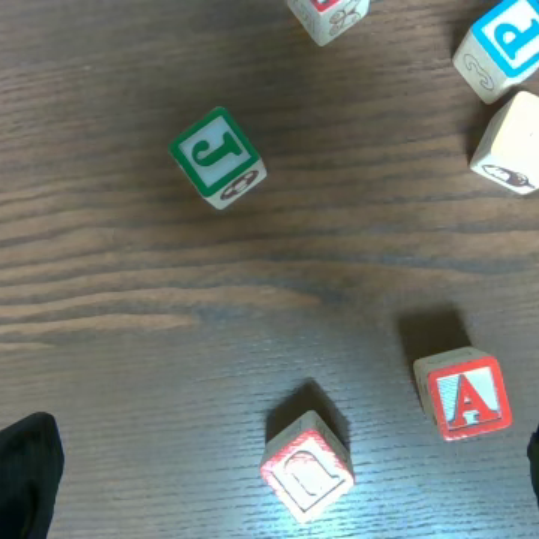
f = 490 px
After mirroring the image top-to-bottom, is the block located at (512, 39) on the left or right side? Right.
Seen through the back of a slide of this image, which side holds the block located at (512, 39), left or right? Left.
